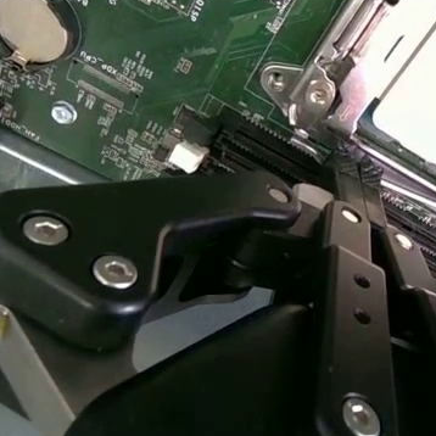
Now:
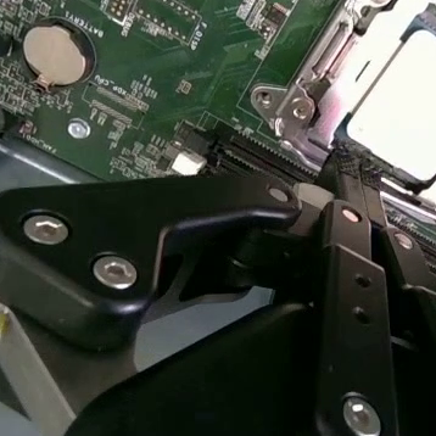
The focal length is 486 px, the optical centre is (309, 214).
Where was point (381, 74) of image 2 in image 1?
[416, 53]
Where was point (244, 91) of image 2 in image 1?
[253, 72]
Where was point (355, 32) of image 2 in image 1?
[386, 0]
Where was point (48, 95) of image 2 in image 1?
[27, 74]
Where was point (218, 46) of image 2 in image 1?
[223, 18]
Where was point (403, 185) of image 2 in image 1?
[435, 182]
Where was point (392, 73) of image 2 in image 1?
[429, 51]
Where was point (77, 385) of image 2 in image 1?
on the gripper
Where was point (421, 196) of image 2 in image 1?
out of view
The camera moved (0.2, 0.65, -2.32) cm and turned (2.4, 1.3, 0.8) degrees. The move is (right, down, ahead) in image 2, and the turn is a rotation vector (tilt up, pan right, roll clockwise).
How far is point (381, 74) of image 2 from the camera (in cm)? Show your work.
Same point in image 1: (416, 53)
Lens distortion: small
Corrected for the turn = (416, 53) rotated by (-2.4, -1.3, -0.8) degrees = (401, 75)
Parallax in x = 401 − 381 = 20 px
Pixels from centre = 401 − 309 = 92 px
Depth = (focal length × move right − pixels from centre × move ahead) ÷ parallax = (486 × 0.2 − 92 × (-2.32)) ÷ 20 = (97.2 − (-213.44)) ÷ 20 = 310.64 ÷ 20 = 15.5 cm
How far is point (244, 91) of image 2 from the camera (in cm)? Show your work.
Same point in image 1: (253, 72)
Lens distortion: small
Corrected for the turn = (253, 72) rotated by (-2.4, -1.3, -0.8) degrees = (241, 94)
Parallax in x = 241 − 244 = -3 px, too small to triangulate
Depth ≈ 16.9 cm
